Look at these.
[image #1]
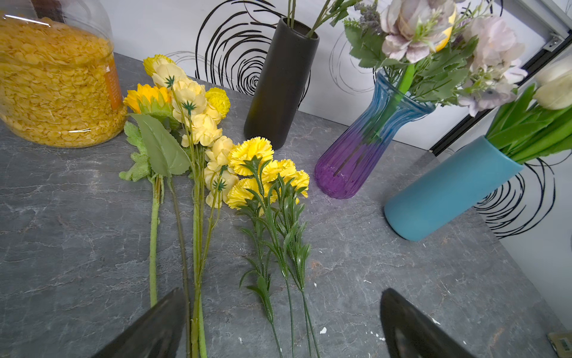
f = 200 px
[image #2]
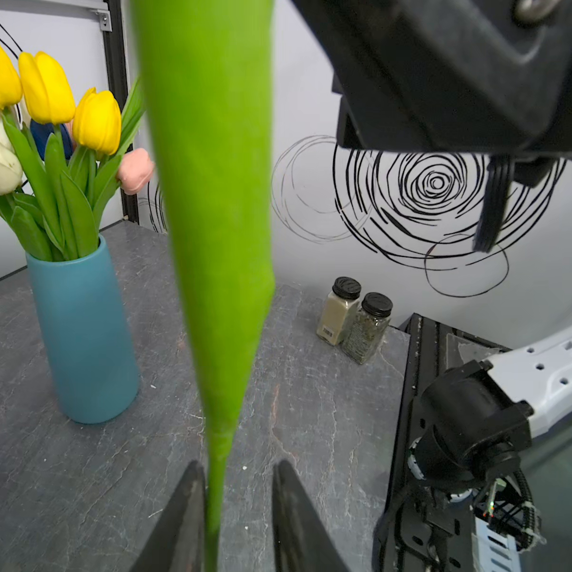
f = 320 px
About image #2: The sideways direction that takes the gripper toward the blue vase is left.
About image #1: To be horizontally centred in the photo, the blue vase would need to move left.
